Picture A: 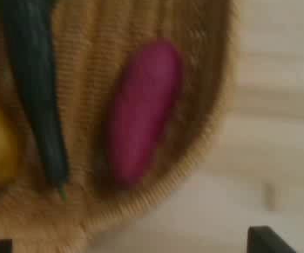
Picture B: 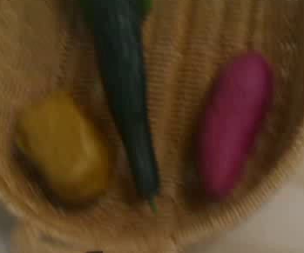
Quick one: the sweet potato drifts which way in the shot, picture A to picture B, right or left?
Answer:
Right.
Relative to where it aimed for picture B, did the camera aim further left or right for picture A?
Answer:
Right.
